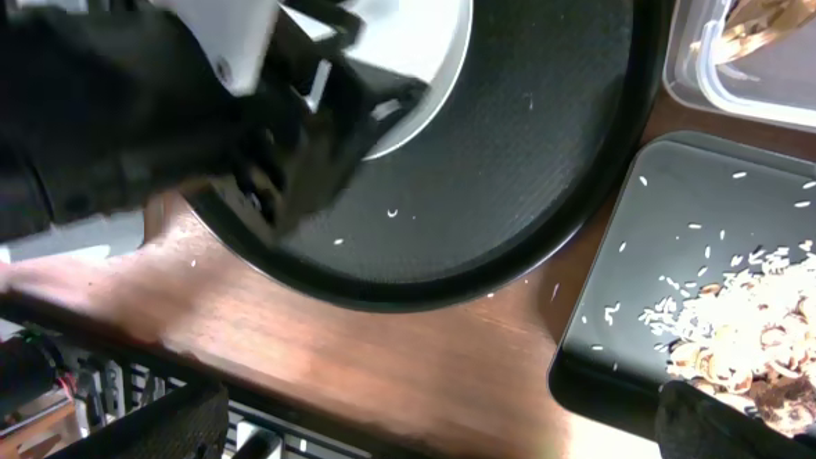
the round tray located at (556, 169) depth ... 11 inches.
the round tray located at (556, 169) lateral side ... Right.
